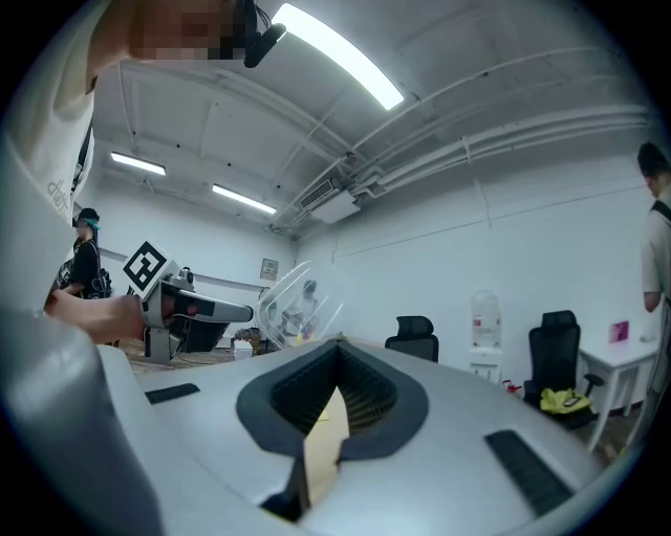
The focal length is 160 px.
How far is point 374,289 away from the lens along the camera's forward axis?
2249 millimetres

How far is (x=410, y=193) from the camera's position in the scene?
84.53 inches

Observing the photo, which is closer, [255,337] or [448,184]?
[448,184]

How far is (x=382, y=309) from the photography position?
2069 mm

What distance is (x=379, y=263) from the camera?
231.3 centimetres

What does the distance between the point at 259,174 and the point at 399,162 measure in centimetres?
251.9

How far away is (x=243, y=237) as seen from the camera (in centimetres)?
378.3

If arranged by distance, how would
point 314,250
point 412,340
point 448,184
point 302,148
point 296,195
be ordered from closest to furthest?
1. point 412,340
2. point 448,184
3. point 302,148
4. point 296,195
5. point 314,250

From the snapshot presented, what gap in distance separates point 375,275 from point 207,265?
145.96 inches

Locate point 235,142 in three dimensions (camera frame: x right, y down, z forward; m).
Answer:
(-1.615, -1.991, 1.937)

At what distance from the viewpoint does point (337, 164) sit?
217.7 centimetres

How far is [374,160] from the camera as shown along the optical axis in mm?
2048

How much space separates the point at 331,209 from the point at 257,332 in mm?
3359

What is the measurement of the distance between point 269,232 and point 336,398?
4.38 metres

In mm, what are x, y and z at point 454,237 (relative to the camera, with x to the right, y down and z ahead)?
(1357, -322, 1544)

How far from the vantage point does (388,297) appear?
2.04 meters

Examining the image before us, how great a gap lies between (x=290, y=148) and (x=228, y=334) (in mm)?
4104

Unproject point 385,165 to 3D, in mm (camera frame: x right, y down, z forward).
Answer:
(802, -1593, 2233)

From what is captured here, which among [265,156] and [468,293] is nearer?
[468,293]

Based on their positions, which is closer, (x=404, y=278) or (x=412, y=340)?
(x=412, y=340)

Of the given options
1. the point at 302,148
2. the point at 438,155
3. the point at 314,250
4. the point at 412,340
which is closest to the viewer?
the point at 412,340

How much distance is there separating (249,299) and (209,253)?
1504mm

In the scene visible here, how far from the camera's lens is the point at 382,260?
228.0 centimetres
